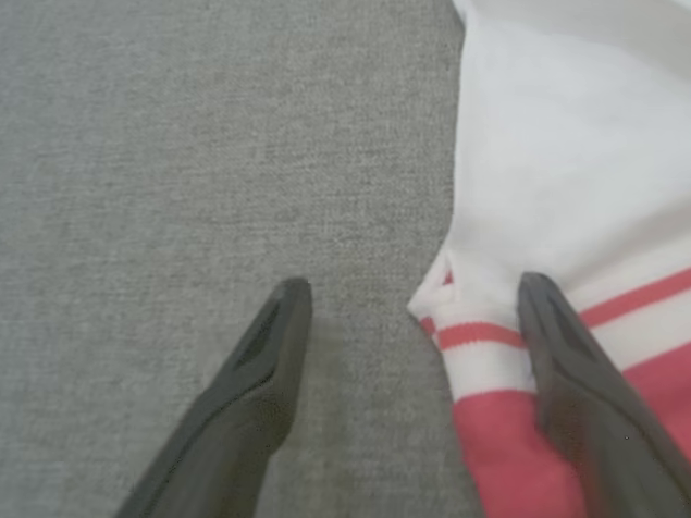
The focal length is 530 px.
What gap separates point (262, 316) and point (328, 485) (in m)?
0.032

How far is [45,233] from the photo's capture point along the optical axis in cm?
13.5

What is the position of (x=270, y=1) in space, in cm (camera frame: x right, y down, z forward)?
(-2.2, -7.6, 15.9)

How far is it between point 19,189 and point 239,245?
6.6cm

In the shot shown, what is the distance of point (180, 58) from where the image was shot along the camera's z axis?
0.155 meters

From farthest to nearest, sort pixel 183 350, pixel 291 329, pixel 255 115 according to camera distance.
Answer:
pixel 255 115 > pixel 183 350 > pixel 291 329

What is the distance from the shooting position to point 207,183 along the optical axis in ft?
0.427

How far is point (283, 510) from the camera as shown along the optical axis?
9.5 cm

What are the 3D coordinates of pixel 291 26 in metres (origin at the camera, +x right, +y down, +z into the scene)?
(-0.015, -0.066, 0.151)

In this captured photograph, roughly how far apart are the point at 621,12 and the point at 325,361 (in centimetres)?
10.7

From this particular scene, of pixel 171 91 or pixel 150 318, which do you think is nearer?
pixel 150 318

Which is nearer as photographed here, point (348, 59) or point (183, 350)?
point (183, 350)

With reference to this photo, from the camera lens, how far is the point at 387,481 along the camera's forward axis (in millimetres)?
93

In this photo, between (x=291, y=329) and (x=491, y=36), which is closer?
(x=291, y=329)

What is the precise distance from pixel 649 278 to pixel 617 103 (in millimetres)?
43

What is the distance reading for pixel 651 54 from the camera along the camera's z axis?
0.379 feet

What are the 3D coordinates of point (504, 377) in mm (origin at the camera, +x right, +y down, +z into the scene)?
(28, 21, 92)

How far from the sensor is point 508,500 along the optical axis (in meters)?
0.082

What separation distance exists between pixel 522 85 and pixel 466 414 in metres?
0.078

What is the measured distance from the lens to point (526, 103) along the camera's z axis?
0.118 metres

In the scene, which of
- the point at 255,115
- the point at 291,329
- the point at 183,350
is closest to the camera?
the point at 291,329

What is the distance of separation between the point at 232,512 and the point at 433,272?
0.185ft

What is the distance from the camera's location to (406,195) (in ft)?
0.383
